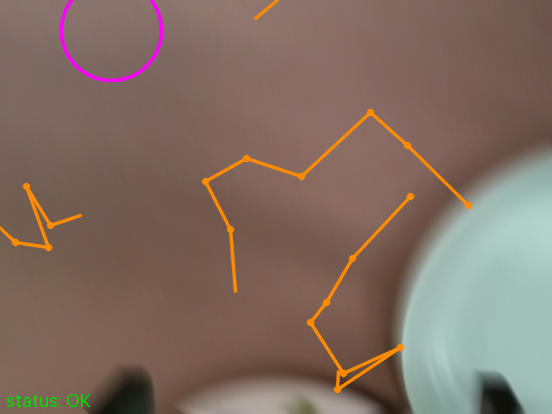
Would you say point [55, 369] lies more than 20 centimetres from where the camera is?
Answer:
Yes
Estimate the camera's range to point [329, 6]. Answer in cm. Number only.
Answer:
26.5
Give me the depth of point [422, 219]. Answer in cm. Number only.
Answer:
27.7
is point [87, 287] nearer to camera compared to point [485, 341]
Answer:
No
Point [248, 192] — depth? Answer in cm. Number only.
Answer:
29.8
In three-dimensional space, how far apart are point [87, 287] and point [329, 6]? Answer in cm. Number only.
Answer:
20.9
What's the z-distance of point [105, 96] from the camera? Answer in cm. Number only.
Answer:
30.6
